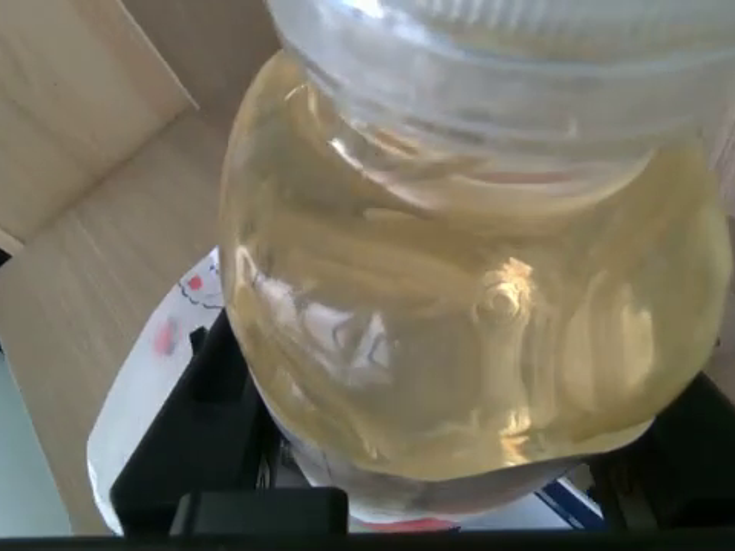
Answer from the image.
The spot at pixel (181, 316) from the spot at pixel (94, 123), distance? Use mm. 361 mm
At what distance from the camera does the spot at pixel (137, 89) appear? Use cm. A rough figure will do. 59 cm
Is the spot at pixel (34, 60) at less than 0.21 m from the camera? no
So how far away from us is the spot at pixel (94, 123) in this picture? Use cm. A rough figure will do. 58 cm
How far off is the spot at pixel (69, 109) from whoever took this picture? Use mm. 561 mm
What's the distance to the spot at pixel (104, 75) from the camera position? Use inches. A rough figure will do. 22 in
